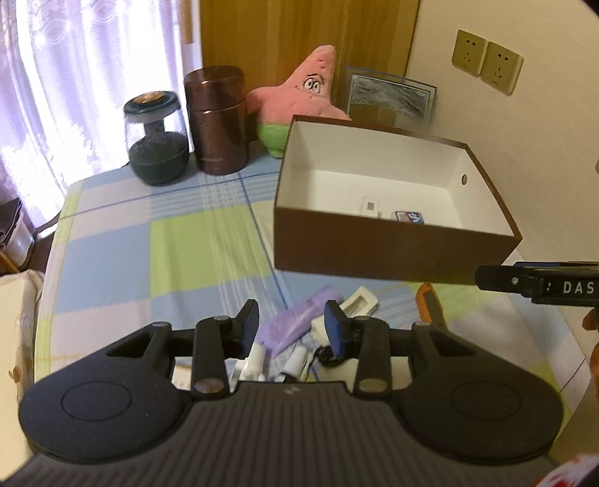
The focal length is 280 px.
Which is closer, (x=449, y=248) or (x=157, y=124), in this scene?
(x=449, y=248)

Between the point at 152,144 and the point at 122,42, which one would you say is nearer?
the point at 152,144

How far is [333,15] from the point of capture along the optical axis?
1.434ft

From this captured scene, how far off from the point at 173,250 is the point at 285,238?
18.4 cm

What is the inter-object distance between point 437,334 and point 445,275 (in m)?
0.326

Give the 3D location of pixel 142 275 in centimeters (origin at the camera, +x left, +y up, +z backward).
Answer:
(21.5, -5.2, -35.8)

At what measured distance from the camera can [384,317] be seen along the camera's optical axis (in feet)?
1.123

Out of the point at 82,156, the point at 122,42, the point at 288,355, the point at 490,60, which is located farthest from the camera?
the point at 82,156

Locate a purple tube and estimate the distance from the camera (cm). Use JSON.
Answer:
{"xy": [296, 322], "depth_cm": 31.7}

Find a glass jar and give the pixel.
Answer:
(157,142)

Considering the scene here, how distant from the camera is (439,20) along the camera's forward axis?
0.422m

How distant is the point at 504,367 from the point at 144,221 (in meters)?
0.487

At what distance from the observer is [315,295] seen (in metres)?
0.330

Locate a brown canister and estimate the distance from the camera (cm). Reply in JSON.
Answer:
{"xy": [217, 123], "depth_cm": 44.1}

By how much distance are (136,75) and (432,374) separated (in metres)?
1.484

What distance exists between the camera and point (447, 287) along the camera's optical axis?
1.220 feet

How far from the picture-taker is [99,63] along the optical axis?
33.99 inches

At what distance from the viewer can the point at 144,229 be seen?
41.5 cm

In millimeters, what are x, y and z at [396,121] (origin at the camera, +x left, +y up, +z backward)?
(-240, 271, -570)

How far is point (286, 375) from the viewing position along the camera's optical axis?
10.72 inches

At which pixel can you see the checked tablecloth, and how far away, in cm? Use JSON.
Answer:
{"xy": [157, 243], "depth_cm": 39.8}
